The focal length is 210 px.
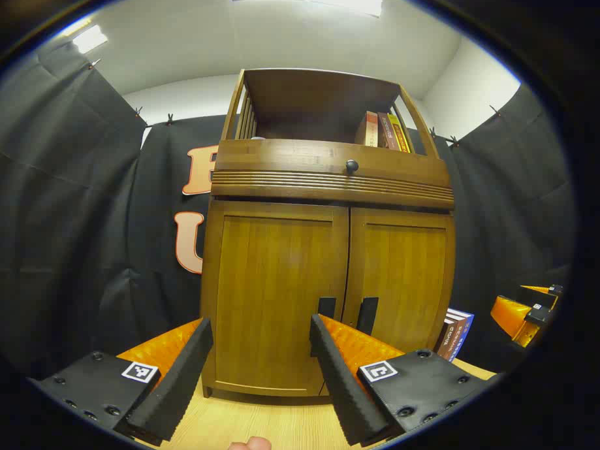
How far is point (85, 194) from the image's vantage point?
0.501 m

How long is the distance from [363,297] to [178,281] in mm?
879

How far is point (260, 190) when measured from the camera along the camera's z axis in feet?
1.314

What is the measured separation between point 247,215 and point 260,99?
66.9cm

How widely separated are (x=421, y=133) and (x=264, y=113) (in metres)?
0.675

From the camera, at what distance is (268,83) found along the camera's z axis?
632 mm

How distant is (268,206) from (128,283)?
0.894 metres

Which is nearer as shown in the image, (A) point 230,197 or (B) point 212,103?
(A) point 230,197

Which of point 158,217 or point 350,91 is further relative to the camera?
point 158,217

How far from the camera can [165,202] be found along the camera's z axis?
908mm

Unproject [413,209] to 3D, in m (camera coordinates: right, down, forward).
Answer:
(0.265, -0.038, 0.432)

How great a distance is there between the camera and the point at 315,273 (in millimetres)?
393

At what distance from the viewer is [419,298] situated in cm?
37.7

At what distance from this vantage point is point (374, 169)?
431 millimetres

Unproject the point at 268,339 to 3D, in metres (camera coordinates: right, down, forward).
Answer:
(-0.053, 0.262, 0.361)

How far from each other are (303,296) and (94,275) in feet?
2.904

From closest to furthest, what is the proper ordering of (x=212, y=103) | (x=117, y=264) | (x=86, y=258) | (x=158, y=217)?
(x=86, y=258) < (x=117, y=264) < (x=158, y=217) < (x=212, y=103)

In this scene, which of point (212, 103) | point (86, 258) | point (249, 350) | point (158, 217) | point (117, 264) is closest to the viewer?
point (249, 350)

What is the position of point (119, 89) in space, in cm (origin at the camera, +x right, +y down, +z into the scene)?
(-223.2, -211.9, 138.1)

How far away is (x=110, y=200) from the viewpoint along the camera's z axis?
26.33 inches

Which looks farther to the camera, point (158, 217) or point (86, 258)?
point (158, 217)

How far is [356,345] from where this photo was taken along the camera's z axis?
0.335ft

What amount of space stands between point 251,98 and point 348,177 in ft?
2.093
